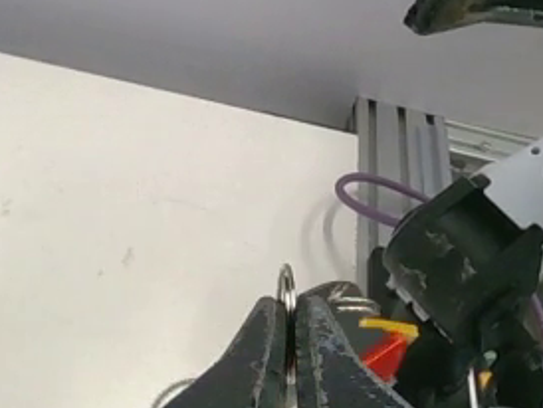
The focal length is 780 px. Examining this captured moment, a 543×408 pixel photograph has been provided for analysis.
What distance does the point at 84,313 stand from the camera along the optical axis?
0.510 meters

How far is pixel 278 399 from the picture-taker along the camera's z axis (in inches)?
3.66

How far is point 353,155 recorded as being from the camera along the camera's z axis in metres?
0.697

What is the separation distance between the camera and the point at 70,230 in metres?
0.560

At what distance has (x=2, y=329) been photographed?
48.9 centimetres

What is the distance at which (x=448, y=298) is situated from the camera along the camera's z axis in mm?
431

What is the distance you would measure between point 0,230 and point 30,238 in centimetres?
2.1

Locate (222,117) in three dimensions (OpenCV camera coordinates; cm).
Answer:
(-4.2, -7.6, 69.2)

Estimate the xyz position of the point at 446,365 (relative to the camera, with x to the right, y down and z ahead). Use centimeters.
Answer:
(11.2, 10.3, 48.9)

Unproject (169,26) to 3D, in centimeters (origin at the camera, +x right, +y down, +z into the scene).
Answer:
(-9.3, -16.2, 71.6)

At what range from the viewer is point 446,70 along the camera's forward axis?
0.729m

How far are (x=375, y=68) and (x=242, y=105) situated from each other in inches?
5.34

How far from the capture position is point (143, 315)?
20.50 inches

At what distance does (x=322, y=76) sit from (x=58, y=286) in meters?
0.339

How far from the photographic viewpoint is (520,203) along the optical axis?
43.9cm
